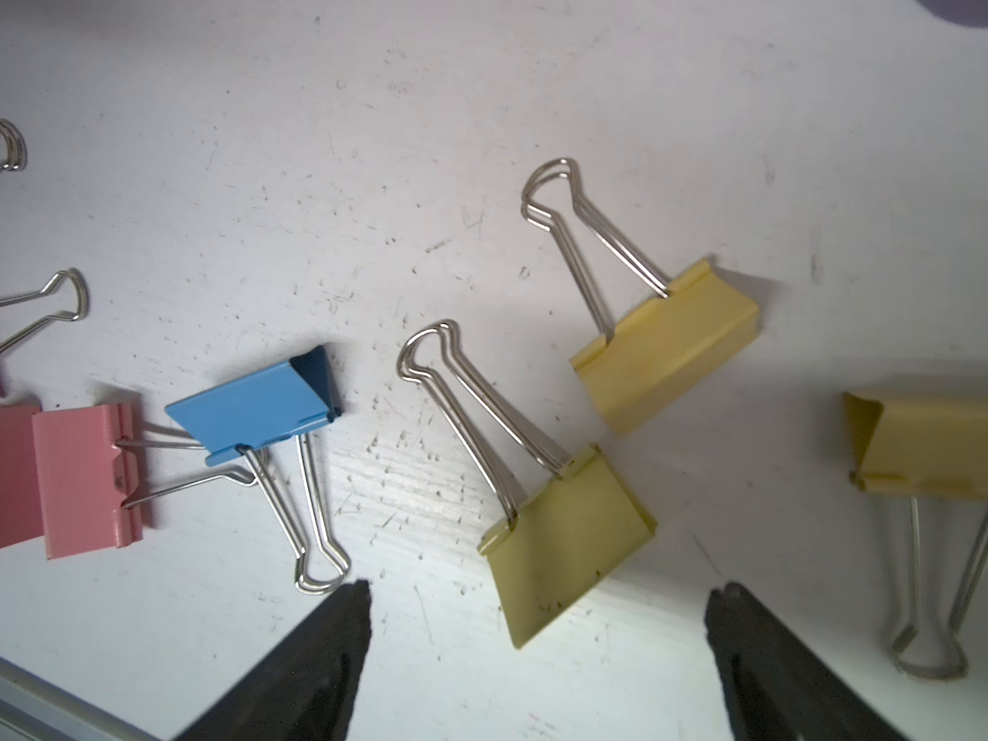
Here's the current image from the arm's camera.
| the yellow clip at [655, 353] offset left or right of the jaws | right 3 cm |
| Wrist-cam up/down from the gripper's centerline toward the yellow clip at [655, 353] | up |
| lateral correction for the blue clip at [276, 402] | left |
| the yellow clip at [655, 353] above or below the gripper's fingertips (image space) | above |
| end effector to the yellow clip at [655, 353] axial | 5 cm |
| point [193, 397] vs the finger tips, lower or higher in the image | higher |
